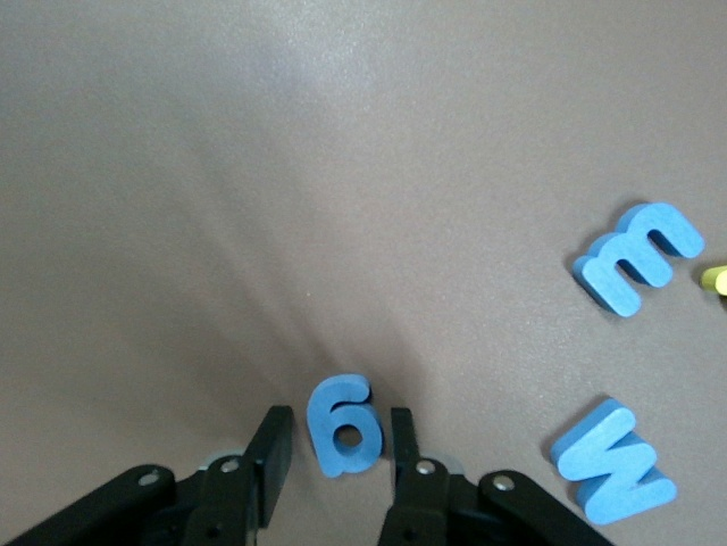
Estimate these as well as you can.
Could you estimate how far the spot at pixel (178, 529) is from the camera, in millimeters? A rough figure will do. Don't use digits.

One hundred five millimetres

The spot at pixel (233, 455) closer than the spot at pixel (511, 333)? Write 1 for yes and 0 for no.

1

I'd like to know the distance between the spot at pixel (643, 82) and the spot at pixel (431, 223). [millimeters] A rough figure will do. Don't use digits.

Eighty-four millimetres

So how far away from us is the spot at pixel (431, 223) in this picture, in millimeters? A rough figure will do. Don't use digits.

One hundred forty-nine millimetres

